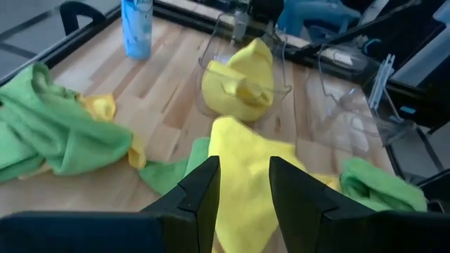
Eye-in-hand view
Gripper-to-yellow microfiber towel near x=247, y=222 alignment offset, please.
For a straight-on approach to the yellow microfiber towel near x=247, y=222, shift the end effector 0.016 m right and 0.152 m down.
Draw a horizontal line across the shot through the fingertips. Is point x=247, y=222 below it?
Yes.
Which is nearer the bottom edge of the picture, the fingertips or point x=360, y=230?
Point x=360, y=230 is nearer the bottom of the picture than the fingertips.
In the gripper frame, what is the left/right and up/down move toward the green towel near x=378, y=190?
To center the green towel near x=378, y=190 on the tool axis, the gripper moves 0.210 m right and 0.140 m down.
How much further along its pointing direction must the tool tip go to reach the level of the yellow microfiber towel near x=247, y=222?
The approach-axis offset between the TCP and the yellow microfiber towel near x=247, y=222 is 0.130 m.
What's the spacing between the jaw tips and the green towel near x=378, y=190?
The green towel near x=378, y=190 lies roughly 0.311 m from the fingertips.
